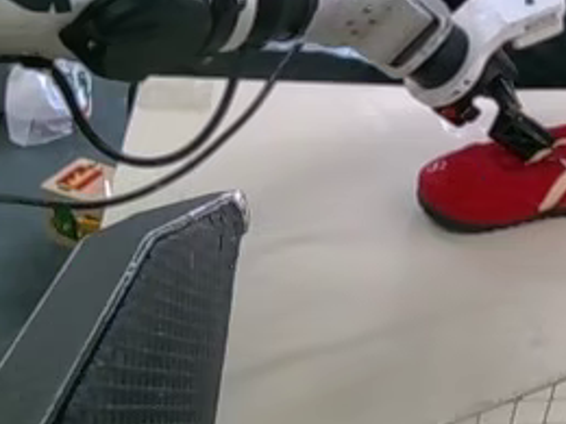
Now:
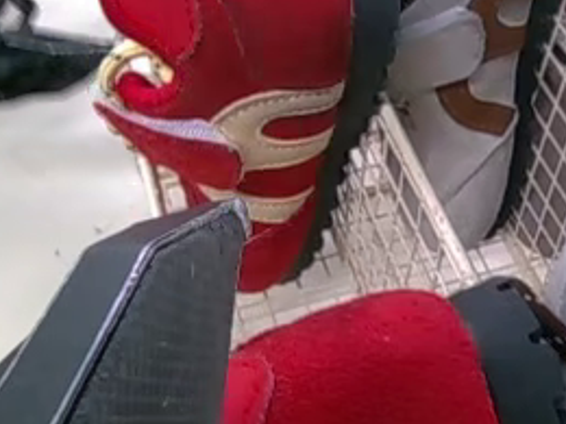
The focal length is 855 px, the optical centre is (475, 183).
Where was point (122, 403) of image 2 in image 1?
on the gripper
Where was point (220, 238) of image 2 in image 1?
on the gripper
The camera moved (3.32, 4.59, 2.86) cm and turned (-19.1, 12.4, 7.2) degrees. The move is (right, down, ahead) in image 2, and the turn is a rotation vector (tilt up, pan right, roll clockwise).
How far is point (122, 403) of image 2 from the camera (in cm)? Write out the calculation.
In image 1: it moves with the camera, so can't triangulate
Depth by eye ≈ 6.8 cm
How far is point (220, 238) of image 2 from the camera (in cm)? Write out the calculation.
In image 1: it moves with the camera, so can't triangulate
Depth by eye ≈ 9.6 cm
